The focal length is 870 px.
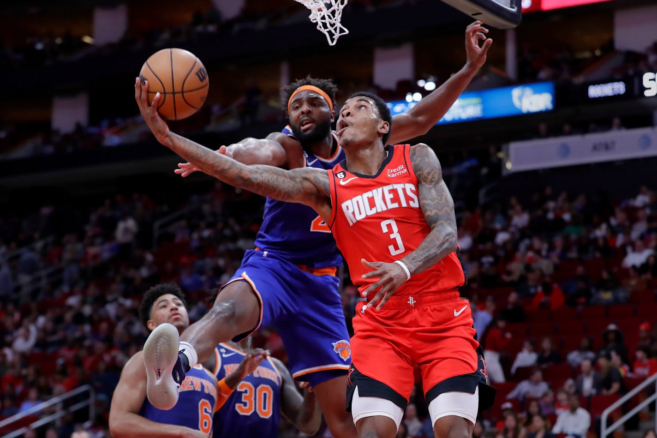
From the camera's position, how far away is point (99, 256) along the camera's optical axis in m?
23.3

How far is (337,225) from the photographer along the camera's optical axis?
5035mm

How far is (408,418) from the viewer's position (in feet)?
39.5

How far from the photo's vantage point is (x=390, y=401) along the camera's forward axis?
15.1 feet

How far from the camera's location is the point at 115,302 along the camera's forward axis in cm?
2028

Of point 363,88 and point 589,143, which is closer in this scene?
point 589,143

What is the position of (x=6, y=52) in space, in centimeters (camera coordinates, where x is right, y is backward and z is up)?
(-1128, -3041, 581)

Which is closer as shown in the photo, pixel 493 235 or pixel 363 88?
pixel 493 235

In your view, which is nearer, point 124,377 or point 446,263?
point 446,263

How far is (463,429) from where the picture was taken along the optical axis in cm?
453

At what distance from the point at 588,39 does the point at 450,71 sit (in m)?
4.51

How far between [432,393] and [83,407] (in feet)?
42.2

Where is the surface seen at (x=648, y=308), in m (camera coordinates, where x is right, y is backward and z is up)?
(4.85, -13.18, -1.36)

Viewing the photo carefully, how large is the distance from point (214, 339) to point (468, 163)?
17.3 meters

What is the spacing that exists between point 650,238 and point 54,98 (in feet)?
72.6

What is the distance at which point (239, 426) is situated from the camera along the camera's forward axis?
6883 millimetres

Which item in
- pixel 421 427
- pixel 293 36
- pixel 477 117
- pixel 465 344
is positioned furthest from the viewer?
pixel 293 36

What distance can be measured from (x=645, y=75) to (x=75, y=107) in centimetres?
1916

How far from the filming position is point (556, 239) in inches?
639

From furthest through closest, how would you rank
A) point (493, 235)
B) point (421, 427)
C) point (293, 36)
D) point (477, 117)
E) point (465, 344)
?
point (293, 36), point (477, 117), point (493, 235), point (421, 427), point (465, 344)

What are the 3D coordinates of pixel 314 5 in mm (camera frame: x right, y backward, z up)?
(-99, -6328, 1553)

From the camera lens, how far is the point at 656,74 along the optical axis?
19.3 m

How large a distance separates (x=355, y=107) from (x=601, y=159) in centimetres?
1482
